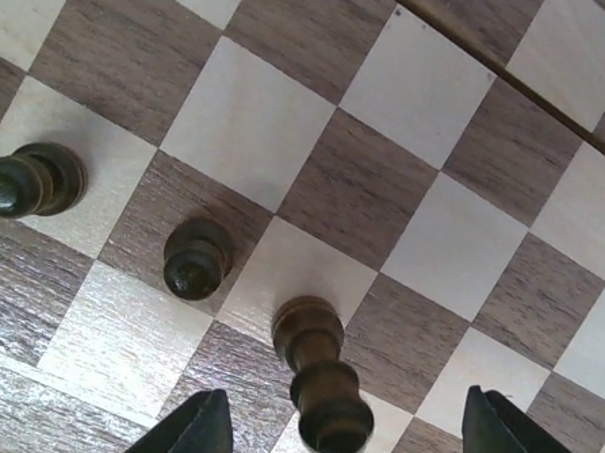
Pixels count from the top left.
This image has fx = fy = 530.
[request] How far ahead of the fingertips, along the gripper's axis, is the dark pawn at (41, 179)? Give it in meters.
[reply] 0.020 m
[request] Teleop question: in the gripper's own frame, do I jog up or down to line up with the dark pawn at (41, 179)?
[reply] up
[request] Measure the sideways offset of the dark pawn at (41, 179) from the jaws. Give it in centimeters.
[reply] left by 5.7 cm
